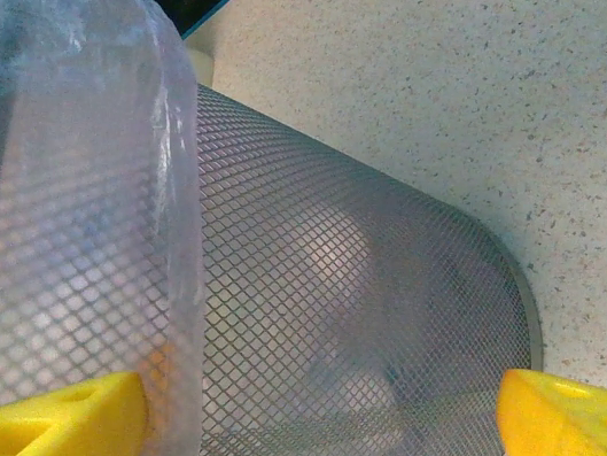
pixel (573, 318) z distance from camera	24.8 cm
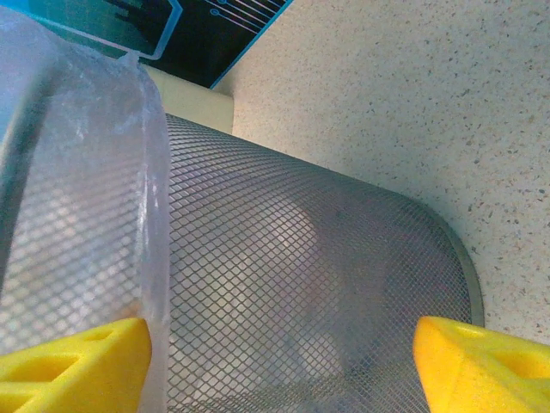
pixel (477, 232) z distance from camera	25.1 cm
